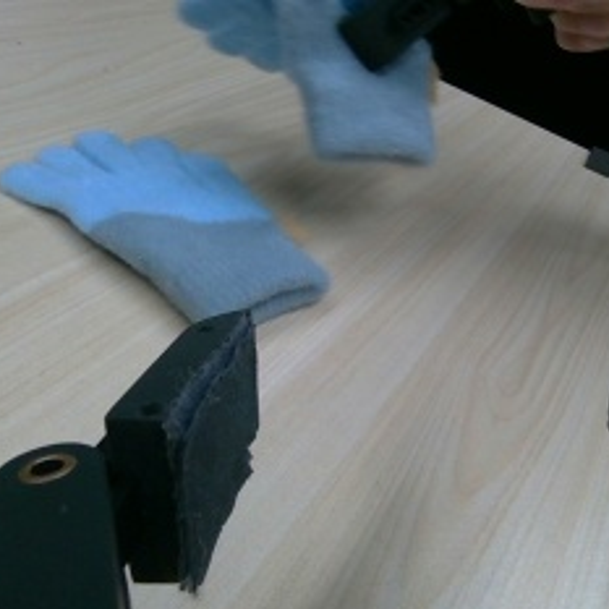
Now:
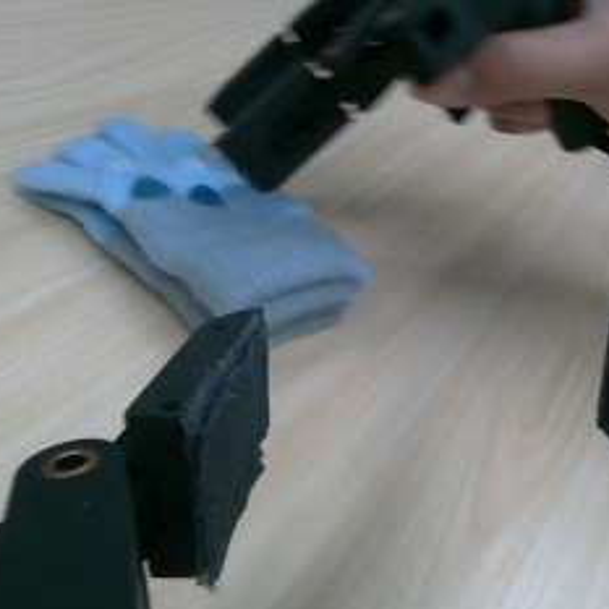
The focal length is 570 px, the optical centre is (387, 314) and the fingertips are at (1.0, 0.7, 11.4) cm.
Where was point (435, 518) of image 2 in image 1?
[419, 478]
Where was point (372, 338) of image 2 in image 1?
[353, 315]
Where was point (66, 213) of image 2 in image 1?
[53, 209]
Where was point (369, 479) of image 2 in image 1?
[354, 444]
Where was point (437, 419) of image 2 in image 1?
[419, 388]
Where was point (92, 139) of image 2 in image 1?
[71, 150]
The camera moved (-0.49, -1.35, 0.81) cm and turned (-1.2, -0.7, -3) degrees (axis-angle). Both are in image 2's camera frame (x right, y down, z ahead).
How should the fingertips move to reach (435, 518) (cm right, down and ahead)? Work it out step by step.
Match in image 1: (419, 478)
Lens distortion: small
Corrected for the turn = (419, 478) rotated by (1.2, 0.7, 3) degrees = (418, 467)
Parallax in y = 467 - 518 = -51 px
Pixels from centre = 467 - 314 = 153 px
Depth = (focal length * move down - pixels from centre * move ahead) / parallax = (570 * (-1.35) - 153 * 0.81) / (-51) = (-769.5 - 123.93) / (-51) = -893.43 / (-51) = 17.5 cm
Right of the camera = (x - centre x) * depth / focal length = (435 - 387) * 17.5 / 570 = 1.5 cm
Down from the camera = (y - centre y) * depth / focal length = (518 - 314) * 17.5 / 570 = 6.3 cm
From the fingertips = (right, down, depth) - fingertips = (1.5, 6.3, 17.5) - (1.0, 0.7, 11.4) = (0.5, 5.6, 6.1) cm
Between the fingers? no
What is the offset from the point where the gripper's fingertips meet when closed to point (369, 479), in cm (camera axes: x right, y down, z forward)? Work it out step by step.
Match in image 1: (354, 444)
Lens distortion: small
Corrected for the turn = (354, 444) rotated by (1.2, 0.7, 3) degrees = (355, 430)
Parallax in y = 430 - 479 = -49 px
Pixels from centre = 430 - 314 = 116 px
Depth = (focal length * move down - pixels from centre * move ahead) / parallax = (570 * (-1.35) - 116 * 0.81) / (-49) = (-769.5 - 93.96) / (-49) = -863.46 / (-49) = 17.6 cm
Right of the camera = (x - centre x) * depth / focal length = (369 - 387) * 17.6 / 570 = -0.6 cm
Down from the camera = (y - centre y) * depth / focal length = (479 - 314) * 17.6 / 570 = 5.1 cm
From the fingertips = (right, down, depth) - fingertips = (-0.6, 5.1, 17.6) - (1.0, 0.7, 11.4) = (-1.6, 4.4, 6.2) cm
Between the fingers? no
